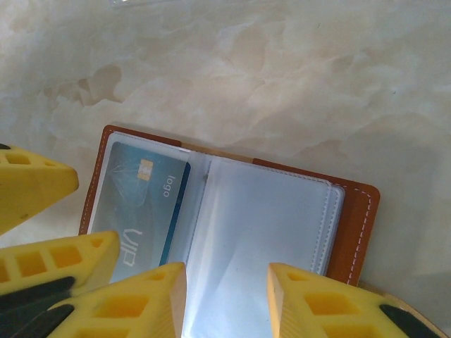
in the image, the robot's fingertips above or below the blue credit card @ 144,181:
below
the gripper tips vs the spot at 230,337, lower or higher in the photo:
higher
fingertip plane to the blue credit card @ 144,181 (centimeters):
7
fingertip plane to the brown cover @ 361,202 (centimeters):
3
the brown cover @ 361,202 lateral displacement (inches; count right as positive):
+2
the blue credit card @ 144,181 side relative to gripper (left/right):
left
